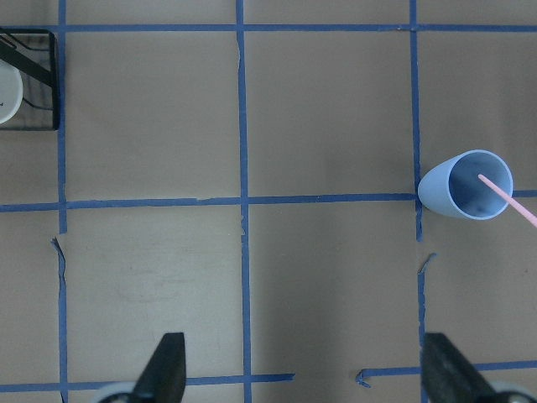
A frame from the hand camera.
Input: how far to the cup at 445,195 from gripper tips in each direction
(in metres)
Output: 0.185m to the right, 0.036m up and 0.284m forward, relative to the hand.
